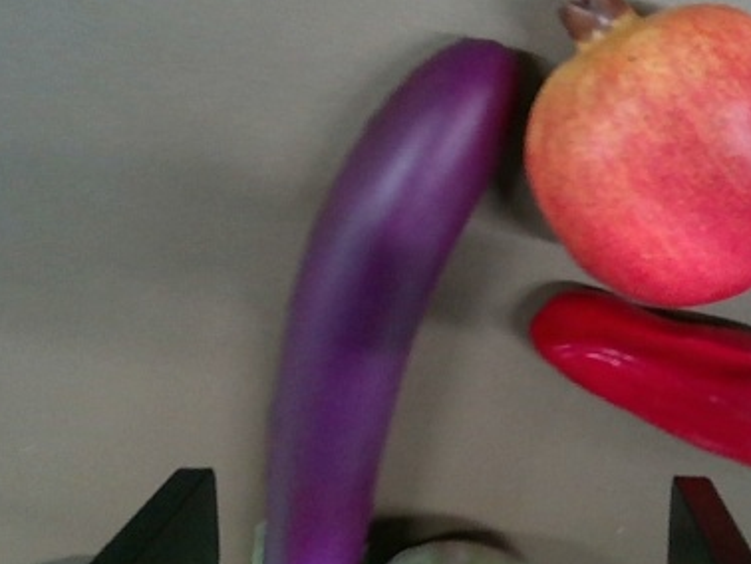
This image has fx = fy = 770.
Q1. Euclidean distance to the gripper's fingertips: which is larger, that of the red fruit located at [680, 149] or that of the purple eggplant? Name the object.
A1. The red fruit

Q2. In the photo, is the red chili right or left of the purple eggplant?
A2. Right

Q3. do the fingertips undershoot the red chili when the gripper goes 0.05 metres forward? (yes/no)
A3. Yes

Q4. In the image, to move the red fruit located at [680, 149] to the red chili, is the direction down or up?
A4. Down

